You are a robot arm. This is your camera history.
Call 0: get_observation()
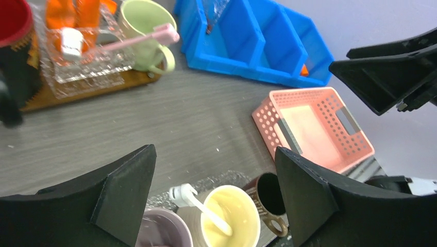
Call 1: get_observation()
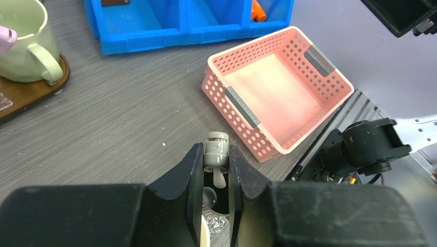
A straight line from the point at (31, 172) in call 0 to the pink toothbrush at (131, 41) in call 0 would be 21 cm long.
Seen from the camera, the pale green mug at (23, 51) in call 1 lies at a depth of 26 cm.
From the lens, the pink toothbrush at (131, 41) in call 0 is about 29 cm away.
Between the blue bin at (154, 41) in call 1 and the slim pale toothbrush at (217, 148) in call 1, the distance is 35 cm.
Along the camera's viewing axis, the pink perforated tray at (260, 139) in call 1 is 38 cm out.
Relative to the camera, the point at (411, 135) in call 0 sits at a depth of 64 cm.
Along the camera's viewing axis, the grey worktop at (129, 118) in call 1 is 37 cm out.
